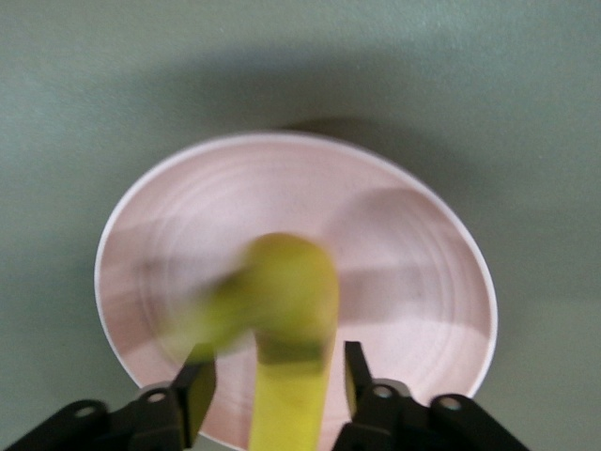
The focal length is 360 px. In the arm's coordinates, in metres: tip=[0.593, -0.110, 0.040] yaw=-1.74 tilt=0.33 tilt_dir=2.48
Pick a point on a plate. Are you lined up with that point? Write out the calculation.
Plate: pixel (393, 262)
Spot straight below the gripper: (278, 359)
Offset right in the picture: about 0.049 m
Offset up in the picture: about 0.037 m
Picture right, in the arm's axes = (cos(yaw), sin(yaw)) = (cos(-1.74), sin(-1.74)) = (-0.168, -0.986)
Picture up, in the arm's axes = (-sin(yaw), cos(yaw)) = (0.986, -0.168)
Move = offset right * picture right + offset up * picture up = 0.049 * (-0.168, -0.986) + 0.037 * (0.986, -0.168) = (0.028, -0.055) m
Target = tip + move = (0.593, -0.110) + (0.028, -0.055) = (0.621, -0.165) m
Distance to move = sqrt(0.028^2 + (-0.055)^2) = 0.062 m
Lined up (within 0.02 m)? 0.062 >= 0.02, so no
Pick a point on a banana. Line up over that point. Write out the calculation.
Banana: pixel (285, 302)
Spot straight below the gripper: (278, 359)
Offset right in the picture: about 0.006 m
Offset up in the picture: about 0.037 m
Picture right, in the arm's axes = (cos(yaw), sin(yaw)) = (cos(-1.74), sin(-1.74)) = (-0.168, -0.986)
Picture up, in the arm's axes = (-sin(yaw), cos(yaw)) = (0.986, -0.168)
Move = offset right * picture right + offset up * picture up = 0.006 * (-0.168, -0.986) + 0.037 * (0.986, -0.168) = (0.035, -0.012) m
Target = tip + move = (0.593, -0.110) + (0.035, -0.012) = (0.628, -0.122) m
Distance to move = sqrt(0.035^2 + (-0.012)^2) = 0.037 m
Lined up to begin with (within 0.02 m)? 0.037 >= 0.02, so no
